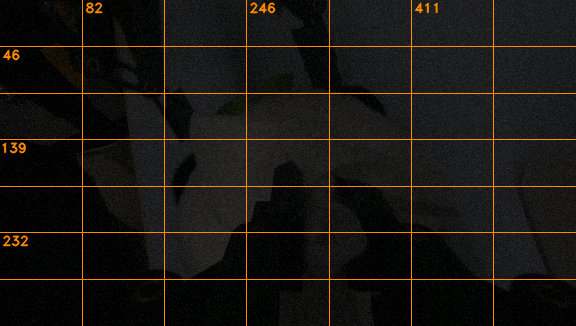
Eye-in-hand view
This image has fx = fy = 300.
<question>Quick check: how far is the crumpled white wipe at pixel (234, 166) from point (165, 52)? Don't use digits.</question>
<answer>Twenty-two centimetres</answer>
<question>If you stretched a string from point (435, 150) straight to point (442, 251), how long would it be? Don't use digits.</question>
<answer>Nineteen centimetres</answer>
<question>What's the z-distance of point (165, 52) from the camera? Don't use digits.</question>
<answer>Twenty-eight centimetres</answer>
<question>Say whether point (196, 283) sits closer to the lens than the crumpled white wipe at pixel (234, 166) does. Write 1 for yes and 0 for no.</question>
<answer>1</answer>
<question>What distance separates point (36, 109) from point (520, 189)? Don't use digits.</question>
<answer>One hundred thirty-eight centimetres</answer>
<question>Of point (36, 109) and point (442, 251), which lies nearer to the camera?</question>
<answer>Point (442, 251)</answer>
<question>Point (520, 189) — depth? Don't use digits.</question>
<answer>Twenty-two centimetres</answer>
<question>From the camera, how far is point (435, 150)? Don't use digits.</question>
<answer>Twenty-three centimetres</answer>
